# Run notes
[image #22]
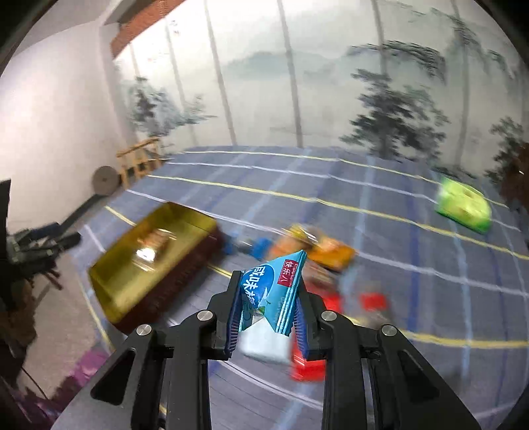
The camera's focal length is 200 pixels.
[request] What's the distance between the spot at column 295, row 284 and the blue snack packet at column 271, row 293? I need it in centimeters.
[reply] Roughly 1.2 cm
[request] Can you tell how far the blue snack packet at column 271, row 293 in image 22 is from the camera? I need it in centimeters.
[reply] Roughly 9.2 cm
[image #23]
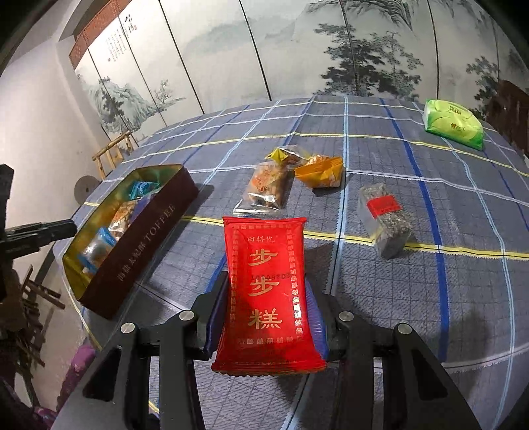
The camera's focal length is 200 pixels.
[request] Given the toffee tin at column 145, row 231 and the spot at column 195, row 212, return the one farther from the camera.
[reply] The spot at column 195, row 212
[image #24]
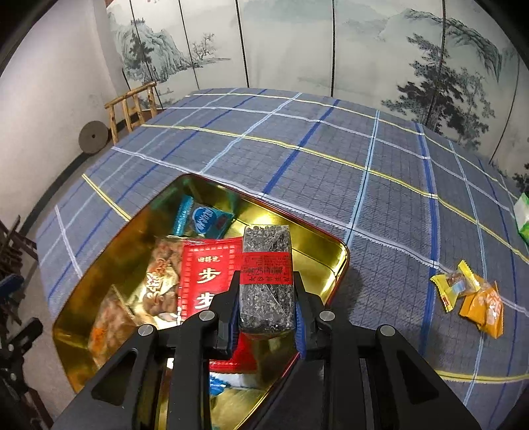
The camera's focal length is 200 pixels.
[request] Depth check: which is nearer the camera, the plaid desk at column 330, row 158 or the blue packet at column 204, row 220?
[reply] The blue packet
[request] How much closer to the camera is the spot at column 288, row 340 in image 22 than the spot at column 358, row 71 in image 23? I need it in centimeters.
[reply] 52.6 cm
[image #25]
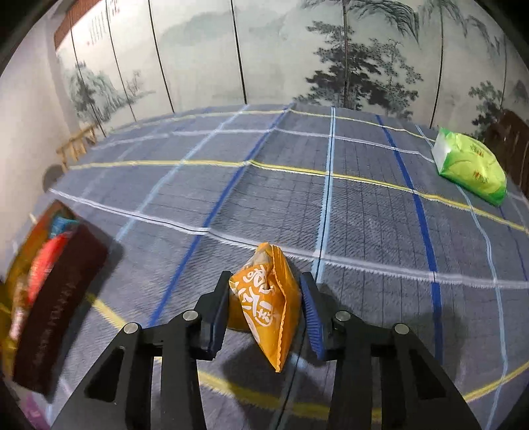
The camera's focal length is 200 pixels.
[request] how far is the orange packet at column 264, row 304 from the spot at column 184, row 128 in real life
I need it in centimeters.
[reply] Roughly 42.0 cm
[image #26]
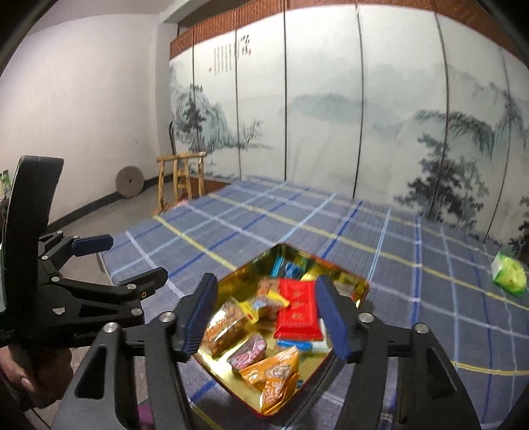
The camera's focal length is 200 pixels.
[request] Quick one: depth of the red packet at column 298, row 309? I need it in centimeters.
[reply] Roughly 25.8 cm
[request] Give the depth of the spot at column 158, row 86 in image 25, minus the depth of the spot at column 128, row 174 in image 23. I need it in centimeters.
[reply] 43.3 cm
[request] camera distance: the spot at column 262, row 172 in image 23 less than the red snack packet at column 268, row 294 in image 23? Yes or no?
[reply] No
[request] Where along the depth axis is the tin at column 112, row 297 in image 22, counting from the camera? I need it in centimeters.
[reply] Roughly 28.3 cm
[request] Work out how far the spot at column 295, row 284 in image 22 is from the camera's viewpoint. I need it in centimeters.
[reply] Roughly 9.5 cm
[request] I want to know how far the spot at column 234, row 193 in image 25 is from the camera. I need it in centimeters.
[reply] Roughly 21.1 cm
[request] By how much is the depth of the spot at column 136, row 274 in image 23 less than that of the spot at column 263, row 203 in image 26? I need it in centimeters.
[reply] 42.6 cm
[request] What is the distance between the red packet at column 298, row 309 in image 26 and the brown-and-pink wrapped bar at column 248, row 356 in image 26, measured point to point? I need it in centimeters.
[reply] Roughly 9.5 cm
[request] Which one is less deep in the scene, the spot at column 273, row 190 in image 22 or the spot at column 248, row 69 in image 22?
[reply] The spot at column 273, row 190 in image 22
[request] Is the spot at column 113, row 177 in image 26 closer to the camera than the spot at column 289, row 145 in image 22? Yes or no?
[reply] No
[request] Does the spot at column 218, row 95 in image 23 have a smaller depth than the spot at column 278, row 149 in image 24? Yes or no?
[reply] No
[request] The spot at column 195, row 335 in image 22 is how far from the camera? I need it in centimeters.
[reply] Roughly 6.2 cm
